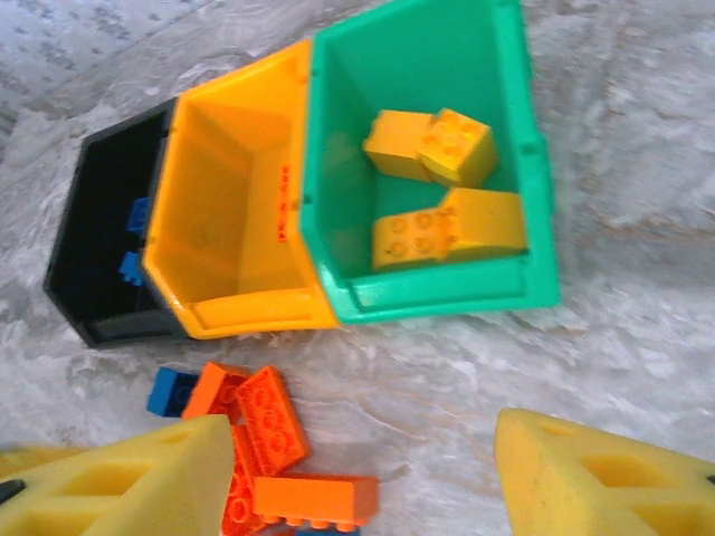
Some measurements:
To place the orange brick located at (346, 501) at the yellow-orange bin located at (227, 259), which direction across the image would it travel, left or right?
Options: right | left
left
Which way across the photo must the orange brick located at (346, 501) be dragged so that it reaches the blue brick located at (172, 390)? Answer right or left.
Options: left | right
left
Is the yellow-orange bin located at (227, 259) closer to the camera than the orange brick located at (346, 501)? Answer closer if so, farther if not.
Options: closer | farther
farther
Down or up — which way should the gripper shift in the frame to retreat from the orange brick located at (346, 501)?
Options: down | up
up
